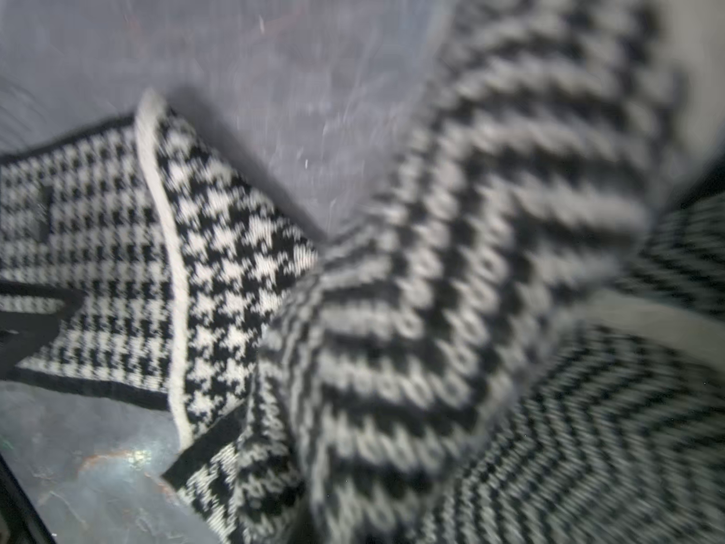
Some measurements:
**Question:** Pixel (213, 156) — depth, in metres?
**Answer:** 0.214

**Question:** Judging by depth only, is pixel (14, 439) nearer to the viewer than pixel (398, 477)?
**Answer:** no

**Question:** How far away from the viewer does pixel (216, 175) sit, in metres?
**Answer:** 0.211

